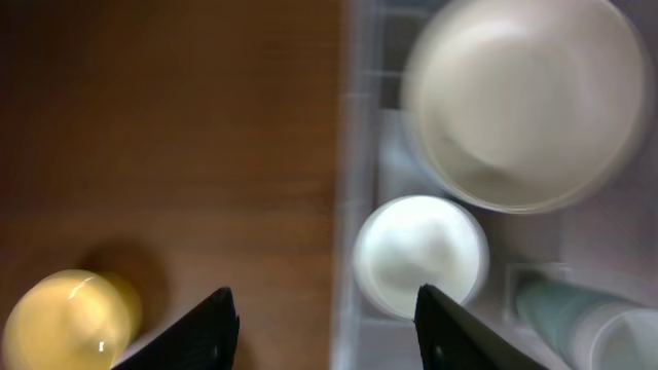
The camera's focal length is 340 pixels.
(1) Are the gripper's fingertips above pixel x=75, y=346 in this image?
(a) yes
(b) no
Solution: a
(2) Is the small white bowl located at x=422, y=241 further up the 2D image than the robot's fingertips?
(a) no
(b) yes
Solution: b
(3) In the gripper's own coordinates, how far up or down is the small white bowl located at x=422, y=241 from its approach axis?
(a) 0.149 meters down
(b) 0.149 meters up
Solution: a
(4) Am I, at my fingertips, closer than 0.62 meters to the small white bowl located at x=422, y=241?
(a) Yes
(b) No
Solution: a
